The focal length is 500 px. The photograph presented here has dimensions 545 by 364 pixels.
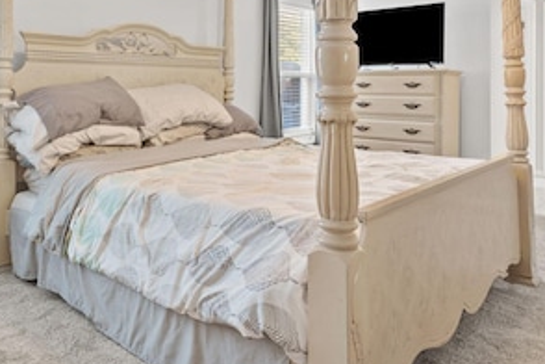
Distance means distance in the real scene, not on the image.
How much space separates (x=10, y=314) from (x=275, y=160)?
148 centimetres

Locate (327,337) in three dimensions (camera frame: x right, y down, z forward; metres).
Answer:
(0.12, 0.37, 1.37)

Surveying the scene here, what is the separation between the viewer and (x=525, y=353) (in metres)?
2.26

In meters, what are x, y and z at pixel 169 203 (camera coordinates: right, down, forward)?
(-0.40, 0.07, 1.89)

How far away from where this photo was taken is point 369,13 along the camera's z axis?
5.17 meters

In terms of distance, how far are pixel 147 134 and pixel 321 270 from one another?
193cm

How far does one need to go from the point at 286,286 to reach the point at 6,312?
1538 mm

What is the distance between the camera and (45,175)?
252cm

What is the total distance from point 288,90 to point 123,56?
7.53 feet

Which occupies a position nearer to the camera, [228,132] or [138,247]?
[138,247]

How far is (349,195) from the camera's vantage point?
1306 mm

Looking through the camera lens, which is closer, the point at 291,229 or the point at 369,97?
the point at 291,229

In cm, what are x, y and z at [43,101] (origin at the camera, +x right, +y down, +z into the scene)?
(-127, -44, 259)

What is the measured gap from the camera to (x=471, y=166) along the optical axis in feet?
8.30

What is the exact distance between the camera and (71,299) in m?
2.33

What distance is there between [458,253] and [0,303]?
204 centimetres

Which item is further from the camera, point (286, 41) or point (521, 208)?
point (286, 41)

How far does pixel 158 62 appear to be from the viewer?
140 inches

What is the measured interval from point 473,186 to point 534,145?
15.3 ft

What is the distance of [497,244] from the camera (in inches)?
102

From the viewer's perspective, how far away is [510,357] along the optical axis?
7.28 ft

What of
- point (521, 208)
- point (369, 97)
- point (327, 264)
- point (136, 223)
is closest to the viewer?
point (327, 264)

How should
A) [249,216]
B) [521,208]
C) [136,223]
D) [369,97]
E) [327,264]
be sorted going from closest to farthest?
[327,264], [249,216], [136,223], [521,208], [369,97]
